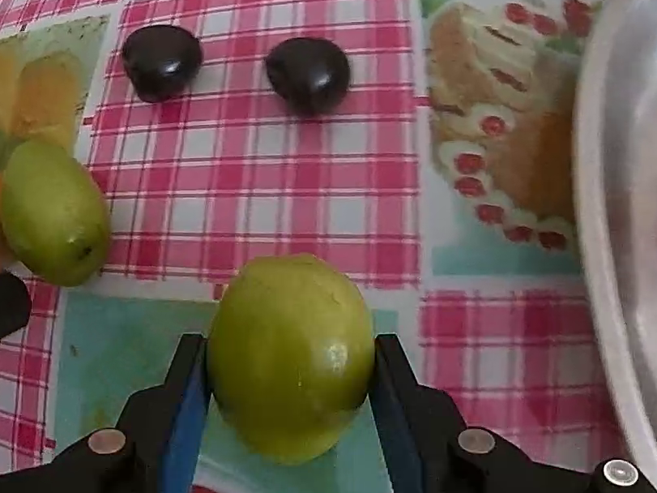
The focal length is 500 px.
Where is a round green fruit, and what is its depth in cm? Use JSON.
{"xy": [288, 353], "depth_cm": 9.7}
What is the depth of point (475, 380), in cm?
12.6
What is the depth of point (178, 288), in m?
0.15
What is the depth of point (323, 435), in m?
0.10
